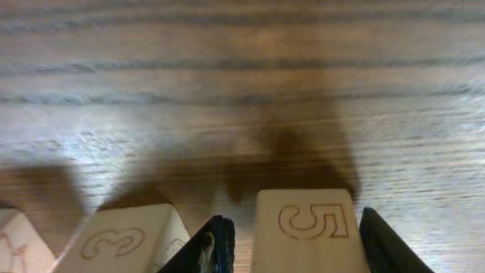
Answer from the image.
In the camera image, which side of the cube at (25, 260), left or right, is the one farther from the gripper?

left

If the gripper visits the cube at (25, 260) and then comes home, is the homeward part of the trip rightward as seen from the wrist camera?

yes

